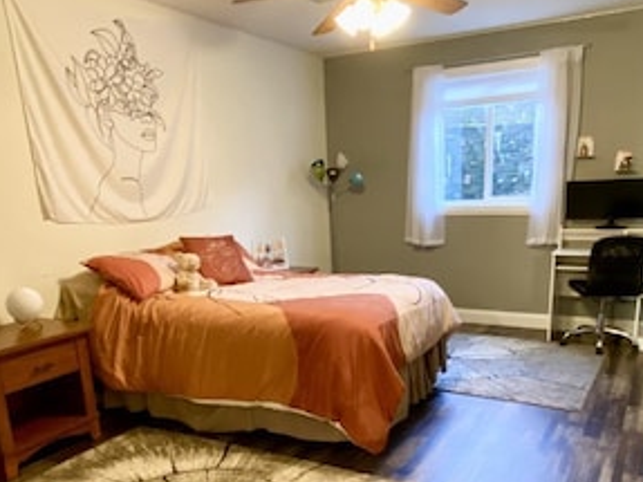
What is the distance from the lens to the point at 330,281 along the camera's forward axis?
3.77m

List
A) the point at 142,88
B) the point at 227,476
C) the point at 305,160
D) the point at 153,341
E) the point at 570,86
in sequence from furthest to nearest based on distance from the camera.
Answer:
the point at 305,160, the point at 570,86, the point at 142,88, the point at 153,341, the point at 227,476

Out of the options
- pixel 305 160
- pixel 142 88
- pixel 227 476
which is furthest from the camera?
pixel 305 160

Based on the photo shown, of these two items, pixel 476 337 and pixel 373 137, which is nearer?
pixel 476 337

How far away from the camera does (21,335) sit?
2.92 metres

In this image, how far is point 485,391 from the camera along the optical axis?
355 centimetres

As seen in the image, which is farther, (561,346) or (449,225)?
(449,225)

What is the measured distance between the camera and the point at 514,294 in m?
5.15

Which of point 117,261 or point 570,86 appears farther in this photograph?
point 570,86

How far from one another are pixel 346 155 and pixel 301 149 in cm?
49

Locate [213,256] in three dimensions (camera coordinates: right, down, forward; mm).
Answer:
(-712, 139, 3957)

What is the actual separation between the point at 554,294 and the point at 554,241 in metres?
0.47

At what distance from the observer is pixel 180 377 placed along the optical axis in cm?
305

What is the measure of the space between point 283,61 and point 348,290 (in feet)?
8.98

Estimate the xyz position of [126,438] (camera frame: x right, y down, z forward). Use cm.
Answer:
(-106, 109, 309)

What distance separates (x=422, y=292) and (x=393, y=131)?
2.60m

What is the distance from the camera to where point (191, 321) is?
10.1 feet

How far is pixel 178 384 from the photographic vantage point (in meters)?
3.06

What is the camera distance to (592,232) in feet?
15.4

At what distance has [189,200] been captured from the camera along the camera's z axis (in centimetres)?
437

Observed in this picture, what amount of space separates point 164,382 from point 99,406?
1.97 ft

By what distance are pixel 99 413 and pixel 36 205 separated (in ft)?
4.01

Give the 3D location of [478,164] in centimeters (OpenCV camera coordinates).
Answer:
(142, -63, 537)
